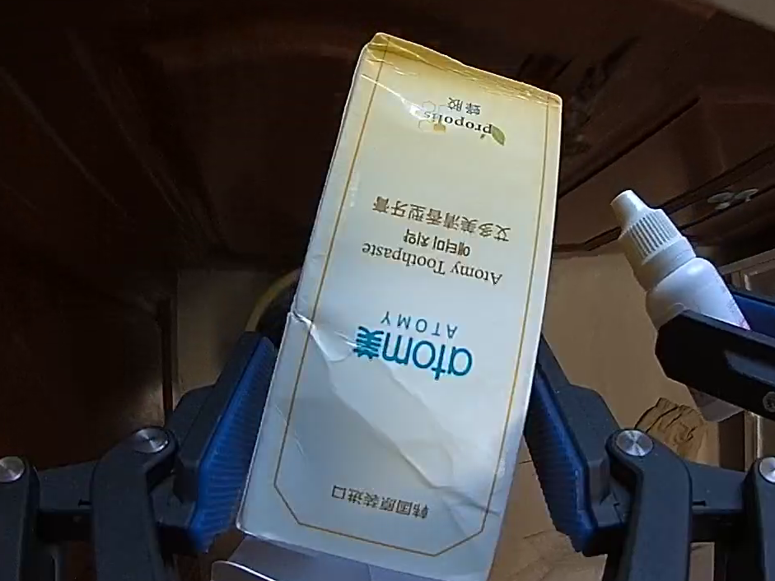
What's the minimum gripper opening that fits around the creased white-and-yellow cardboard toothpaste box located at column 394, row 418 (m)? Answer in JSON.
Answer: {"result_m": 0.049}
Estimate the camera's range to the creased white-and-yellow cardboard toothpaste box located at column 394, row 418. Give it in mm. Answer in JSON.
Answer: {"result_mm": 91}
